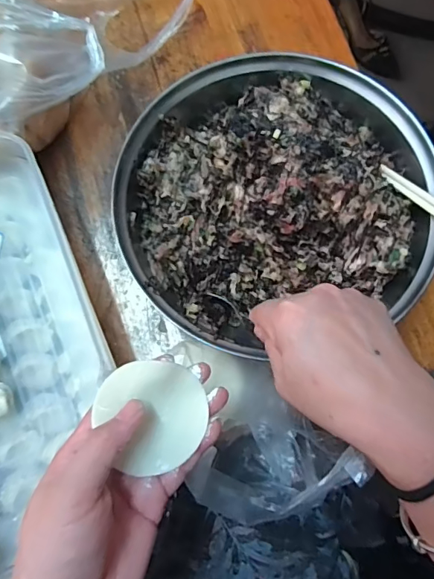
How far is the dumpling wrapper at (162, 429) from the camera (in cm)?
28.9
